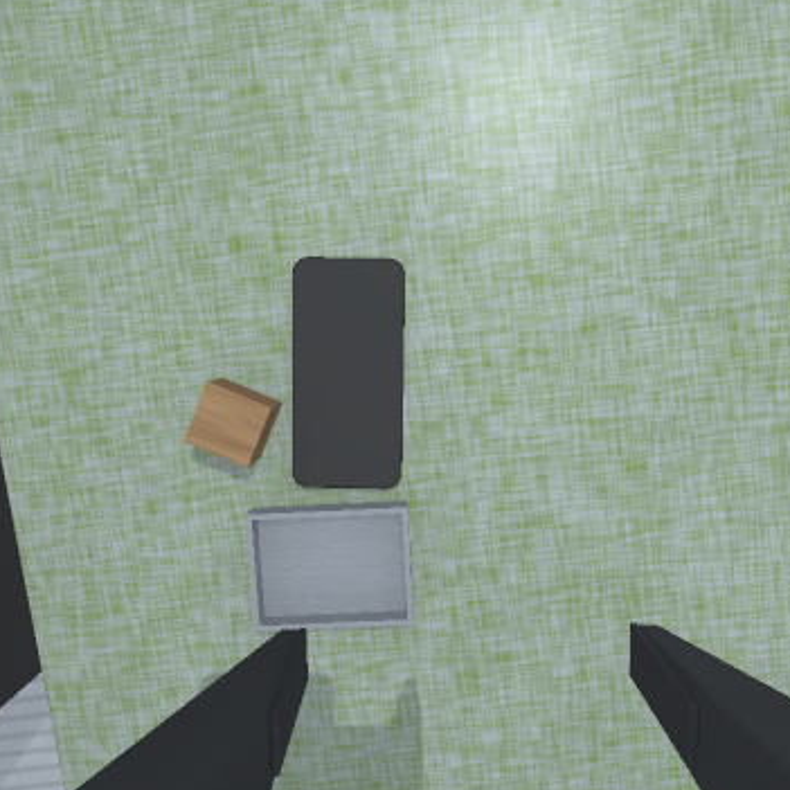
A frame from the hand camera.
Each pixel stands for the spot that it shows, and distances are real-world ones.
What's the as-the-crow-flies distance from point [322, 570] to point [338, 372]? 5 inches
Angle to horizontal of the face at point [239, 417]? 0°
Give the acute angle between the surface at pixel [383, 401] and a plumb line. 90°
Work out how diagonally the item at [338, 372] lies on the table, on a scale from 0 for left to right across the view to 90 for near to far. 89°
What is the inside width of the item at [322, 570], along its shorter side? 3 inches
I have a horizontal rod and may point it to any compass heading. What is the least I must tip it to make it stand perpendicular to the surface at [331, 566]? 90°
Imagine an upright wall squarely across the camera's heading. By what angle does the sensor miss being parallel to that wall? 85°
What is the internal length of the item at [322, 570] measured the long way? 4 inches
